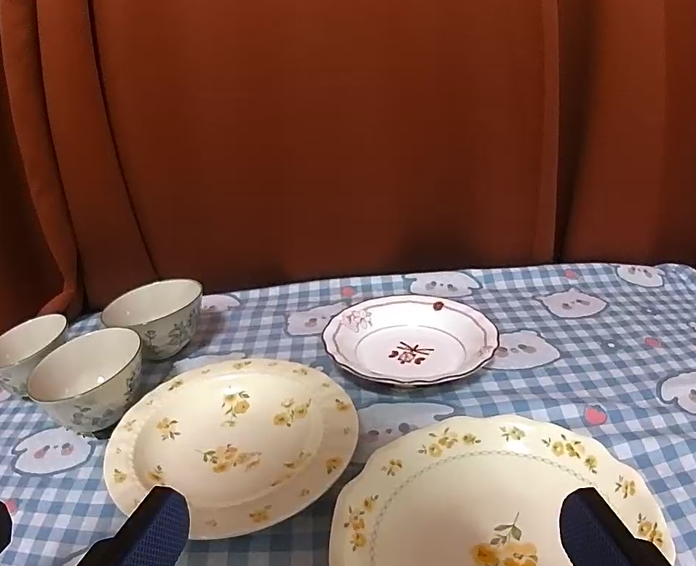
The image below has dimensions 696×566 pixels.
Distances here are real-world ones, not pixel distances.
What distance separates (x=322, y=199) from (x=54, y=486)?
18.60 inches

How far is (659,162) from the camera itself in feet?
1.925

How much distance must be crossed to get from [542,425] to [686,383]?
9.10 inches

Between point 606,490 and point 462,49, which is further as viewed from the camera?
point 462,49

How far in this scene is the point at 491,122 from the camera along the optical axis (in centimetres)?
56.4

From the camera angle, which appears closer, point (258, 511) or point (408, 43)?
point (258, 511)

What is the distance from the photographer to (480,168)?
23.47 inches

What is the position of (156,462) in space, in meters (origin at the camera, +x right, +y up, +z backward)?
(-0.156, -0.136, -0.315)

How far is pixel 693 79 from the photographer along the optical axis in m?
0.524

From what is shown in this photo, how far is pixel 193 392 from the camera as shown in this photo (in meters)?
0.382

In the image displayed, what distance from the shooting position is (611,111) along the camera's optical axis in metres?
0.553

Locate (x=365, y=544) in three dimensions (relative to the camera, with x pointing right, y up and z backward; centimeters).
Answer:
(0.9, -15.1, -22.9)

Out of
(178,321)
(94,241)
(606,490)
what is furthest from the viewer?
(94,241)

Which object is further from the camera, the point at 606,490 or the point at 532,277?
the point at 532,277

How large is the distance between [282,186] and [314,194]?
0.149 ft

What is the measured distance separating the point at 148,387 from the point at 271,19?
46.3 centimetres

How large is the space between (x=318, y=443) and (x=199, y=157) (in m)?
0.422

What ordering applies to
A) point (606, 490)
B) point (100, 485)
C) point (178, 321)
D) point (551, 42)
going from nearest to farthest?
point (606, 490) < point (100, 485) < point (178, 321) < point (551, 42)

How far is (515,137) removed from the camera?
572mm

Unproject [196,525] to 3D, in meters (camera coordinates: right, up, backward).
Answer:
(-0.097, -0.146, -0.237)

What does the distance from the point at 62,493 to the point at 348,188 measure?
1.624 ft

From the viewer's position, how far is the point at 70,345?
404 millimetres

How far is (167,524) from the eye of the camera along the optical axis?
0.087m
